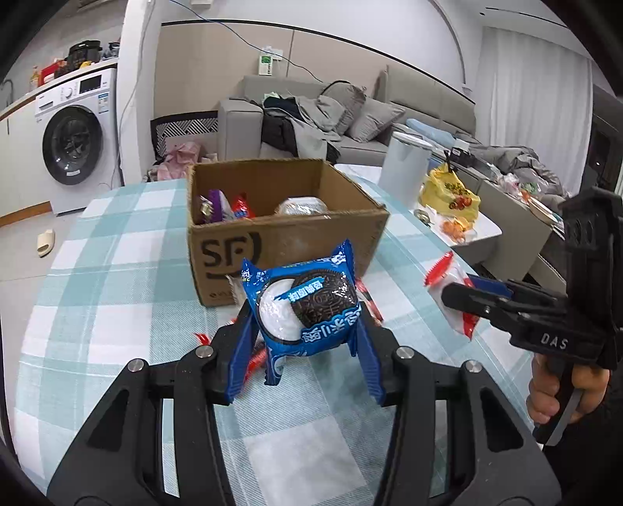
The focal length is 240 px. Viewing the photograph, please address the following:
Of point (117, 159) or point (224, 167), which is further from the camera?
point (117, 159)

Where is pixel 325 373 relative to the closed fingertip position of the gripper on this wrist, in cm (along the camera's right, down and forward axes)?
(2.3, 11.5, 12.1)

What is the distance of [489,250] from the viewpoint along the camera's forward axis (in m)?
0.98

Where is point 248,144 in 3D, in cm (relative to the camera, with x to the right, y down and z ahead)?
(-37.9, -67.2, 146.9)

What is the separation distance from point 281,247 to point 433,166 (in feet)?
4.14

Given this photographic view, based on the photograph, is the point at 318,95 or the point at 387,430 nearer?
the point at 387,430

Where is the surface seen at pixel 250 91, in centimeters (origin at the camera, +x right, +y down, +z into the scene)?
(-49.1, -137.8, 178.5)

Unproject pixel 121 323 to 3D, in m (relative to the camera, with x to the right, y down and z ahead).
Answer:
(-0.250, 0.106, 0.242)

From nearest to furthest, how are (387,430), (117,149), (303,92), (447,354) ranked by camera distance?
(387,430) < (447,354) < (117,149) < (303,92)

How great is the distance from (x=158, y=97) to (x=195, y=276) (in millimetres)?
2273

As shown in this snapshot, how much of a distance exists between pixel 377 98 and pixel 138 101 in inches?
93.37

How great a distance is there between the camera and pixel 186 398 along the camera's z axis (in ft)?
0.17

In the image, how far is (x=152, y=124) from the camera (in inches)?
65.28

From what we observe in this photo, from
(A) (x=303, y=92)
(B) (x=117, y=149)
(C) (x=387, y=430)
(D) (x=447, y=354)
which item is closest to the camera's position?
(C) (x=387, y=430)

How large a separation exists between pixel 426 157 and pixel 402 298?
0.69 metres

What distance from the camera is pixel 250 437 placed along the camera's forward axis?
177 mm

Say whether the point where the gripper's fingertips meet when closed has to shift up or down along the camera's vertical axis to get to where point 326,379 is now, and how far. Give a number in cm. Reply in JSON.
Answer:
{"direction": "down", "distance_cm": 12.0}

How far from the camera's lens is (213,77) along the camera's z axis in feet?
5.50

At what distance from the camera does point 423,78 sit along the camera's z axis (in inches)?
86.18

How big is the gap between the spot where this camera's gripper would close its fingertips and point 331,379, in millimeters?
169

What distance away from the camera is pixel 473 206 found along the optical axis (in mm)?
913

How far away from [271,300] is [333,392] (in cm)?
19.7

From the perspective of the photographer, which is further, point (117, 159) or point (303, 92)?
point (303, 92)

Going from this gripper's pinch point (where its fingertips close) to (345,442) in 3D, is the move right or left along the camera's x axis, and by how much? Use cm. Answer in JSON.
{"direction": "right", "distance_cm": 4.1}

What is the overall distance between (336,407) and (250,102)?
2.06 meters

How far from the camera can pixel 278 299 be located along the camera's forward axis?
104 mm

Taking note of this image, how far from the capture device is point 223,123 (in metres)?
1.42
